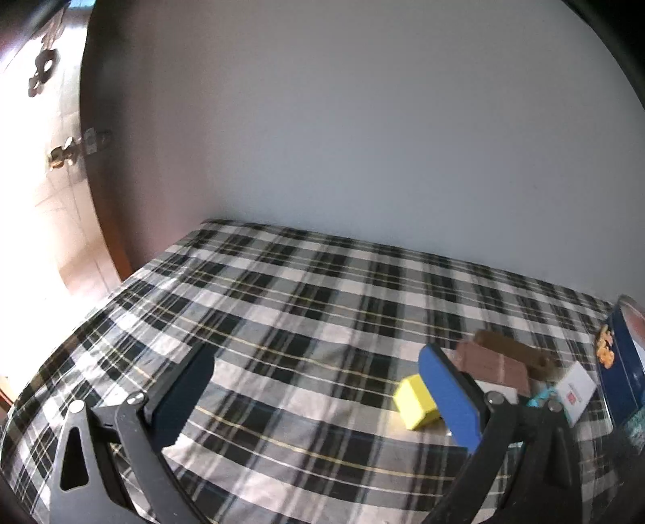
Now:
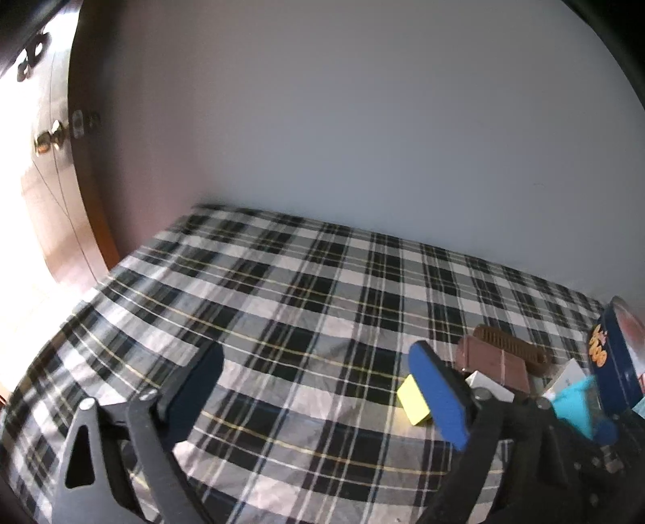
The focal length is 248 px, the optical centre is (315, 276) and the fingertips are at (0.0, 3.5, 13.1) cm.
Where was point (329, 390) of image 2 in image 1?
[325, 393]
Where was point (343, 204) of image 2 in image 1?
[345, 216]
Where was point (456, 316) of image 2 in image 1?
[455, 322]
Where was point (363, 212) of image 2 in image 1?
[364, 222]
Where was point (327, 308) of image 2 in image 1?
[326, 316]
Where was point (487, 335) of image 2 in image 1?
[486, 340]
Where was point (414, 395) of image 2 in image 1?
[410, 399]
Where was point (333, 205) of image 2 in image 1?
[336, 215]
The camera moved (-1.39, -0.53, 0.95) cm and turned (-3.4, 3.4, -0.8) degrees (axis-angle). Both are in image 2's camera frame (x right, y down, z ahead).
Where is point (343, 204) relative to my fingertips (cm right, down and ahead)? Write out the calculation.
Match in image 1: (345, 216)
Lens distortion: too large to triangulate
Depth ≈ 33.2 cm
Right of the camera ≈ 3.9 cm
Down from the camera ≈ -10.0 cm
From the fingertips = (right, down, depth) − fingertips = (3.9, -10.0, 33.2) − (0.0, 3.5, 13.1) = (3.9, -13.5, 20.1) cm
Between the fingers? no
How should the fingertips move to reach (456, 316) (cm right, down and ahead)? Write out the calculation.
Match in image 1: (455, 322)
Lens distortion: large, but it mostly cancels out here
With the camera's turn undone = (455, 322) rotated by (3.4, -3.4, 0.8) degrees = (435, 308)
Parallax in x = 435 − 456 = -21 px
Pixels from centre = 435 − 315 = 120 px
Depth = (focal length × move right − pixels from centre × move ahead) / parallax = (248 × (-1.39) − 120 × 0.95) / (-21) = (-344.72 − 114) / (-21) = -458.72 / (-21) = 21.8 cm
Right of the camera ≈ 14.1 cm
Down from the camera ≈ 4.0 cm
From the fingertips = (right, down, depth) − fingertips = (14.1, 4.0, 21.8) − (0.0, 3.5, 13.1) = (14.1, 0.5, 8.7) cm
Between the fingers? no
